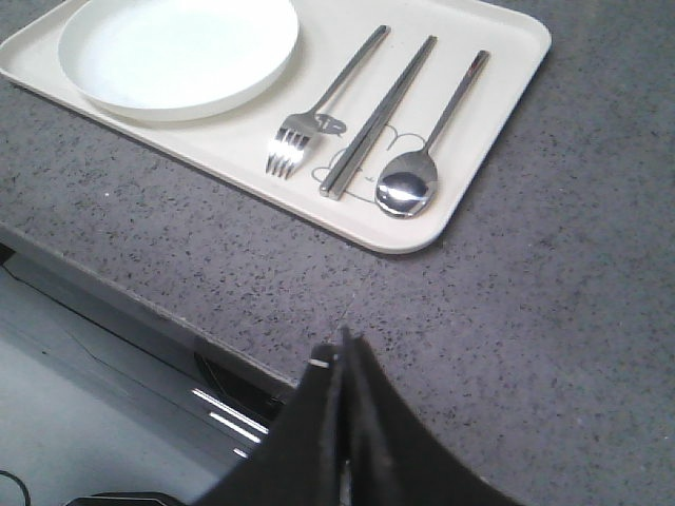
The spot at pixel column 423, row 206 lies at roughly 33 cm from the camera.
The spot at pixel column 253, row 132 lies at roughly 37 cm from the camera.
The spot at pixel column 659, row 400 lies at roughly 26 cm from the camera.
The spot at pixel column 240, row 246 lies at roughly 32 cm from the camera.
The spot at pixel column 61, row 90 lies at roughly 39 cm from the camera.
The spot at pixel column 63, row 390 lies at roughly 108 cm from the camera.
